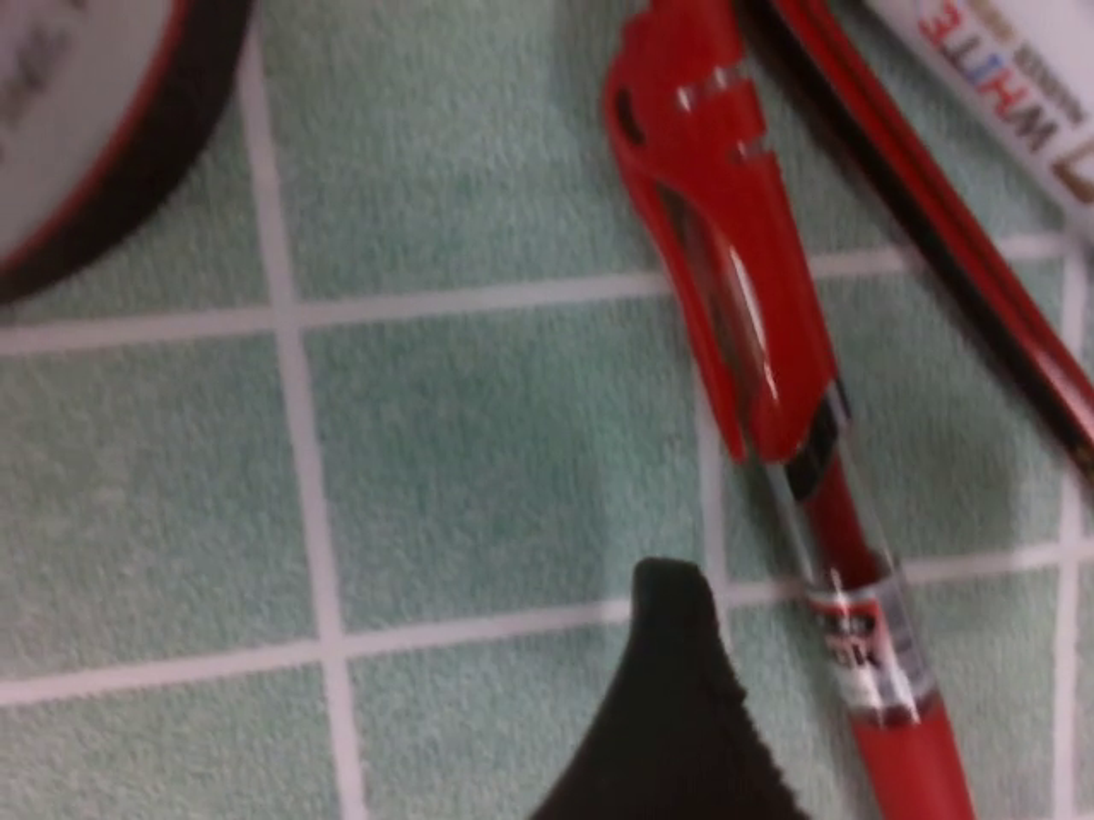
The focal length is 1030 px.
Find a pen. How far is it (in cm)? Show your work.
Pixel: (701, 175)
Endpoints: (723, 436), (845, 399)
Size in pixels = sqrt((845 - 723)^2 + (436 - 399)^2) = 127 px
Actual size: about 1.4 cm
Depth = focal length * actual size / size in pixels = 1030 * 1.4 / 127 = 11.4 cm
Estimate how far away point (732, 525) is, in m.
0.13
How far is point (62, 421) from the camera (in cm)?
11.3
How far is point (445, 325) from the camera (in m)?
0.12
